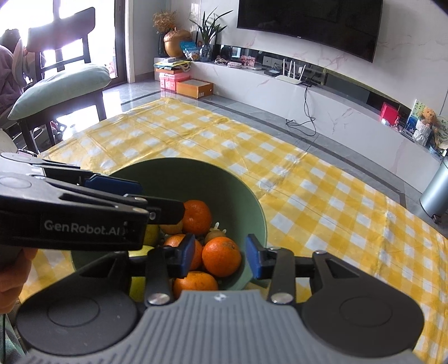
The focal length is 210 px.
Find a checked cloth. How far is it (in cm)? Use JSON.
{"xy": [322, 196], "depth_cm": 35.2}
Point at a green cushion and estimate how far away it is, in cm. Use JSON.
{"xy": [62, 84], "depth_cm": 56.2}
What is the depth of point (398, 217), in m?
0.321
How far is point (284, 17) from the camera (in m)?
1.226
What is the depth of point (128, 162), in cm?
38.2
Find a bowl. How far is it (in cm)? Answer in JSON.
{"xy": [213, 179], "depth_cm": 26.2}
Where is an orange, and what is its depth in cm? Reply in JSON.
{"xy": [221, 256], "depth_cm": 20.6}
